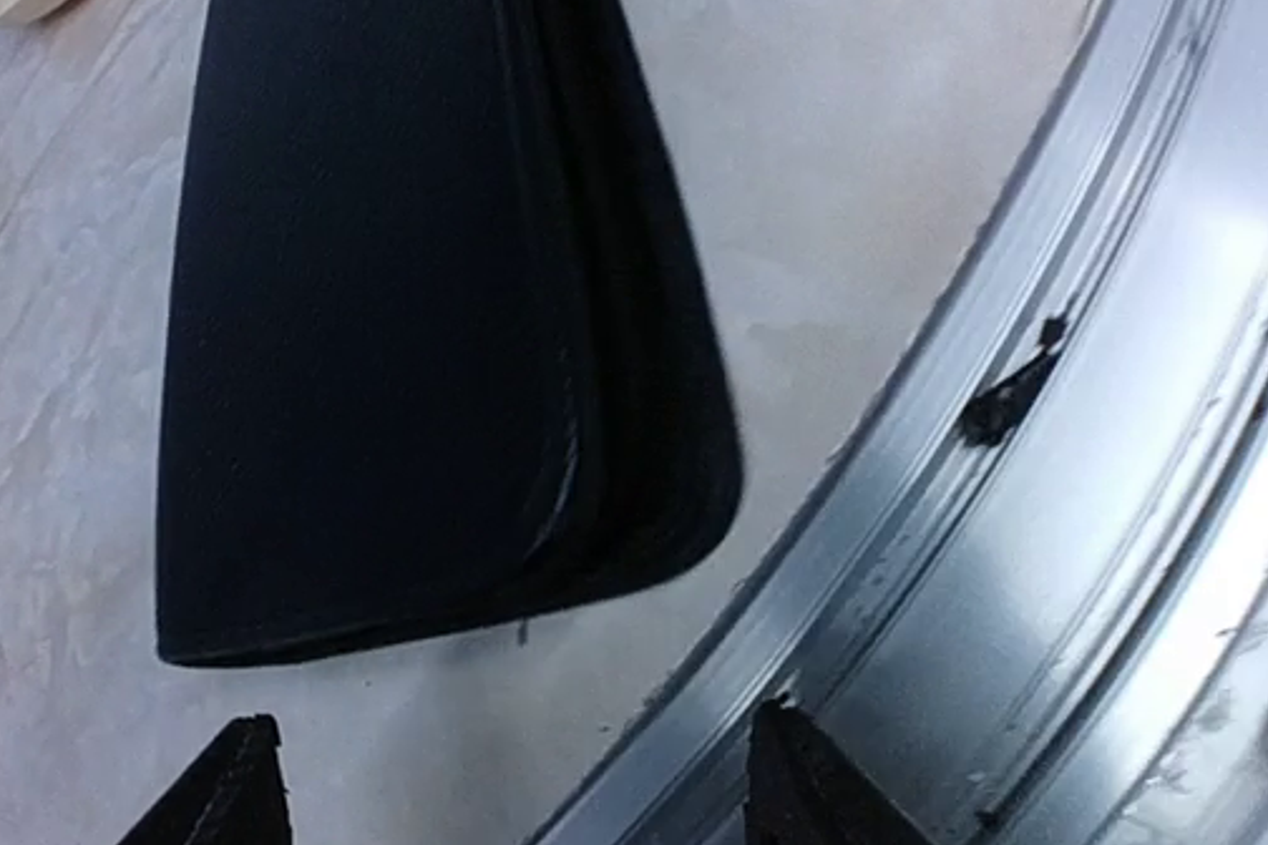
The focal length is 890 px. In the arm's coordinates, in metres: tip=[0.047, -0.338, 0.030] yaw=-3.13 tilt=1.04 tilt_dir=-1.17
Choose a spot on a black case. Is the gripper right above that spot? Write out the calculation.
Black case: at (449, 411)
Where the gripper would land: (628, 749)
Gap right in the picture ≈ -0.016 m
Gap up in the picture ≈ 0.050 m
Picture right, in the arm's axes = (cos(yaw), sin(yaw)) = (cos(-3.13), sin(-3.13)) = (-1.000, -0.012)
Picture up, in the arm's axes = (-sin(yaw), cos(yaw)) = (0.012, -1.000)
Move = gap right × picture right + gap up × picture up = -0.016 × (-1.000, -0.012) + 0.050 × (0.012, -1.000) = (0.017, -0.050) m
Target = tip + move = (0.047, -0.338) + (0.017, -0.050) = (0.064, -0.388) m
Distance to move = √(0.017² + (-0.050)²) = 0.053 m
Lined up (within 0.02 m)? 0.053 ≥ 0.02, so no
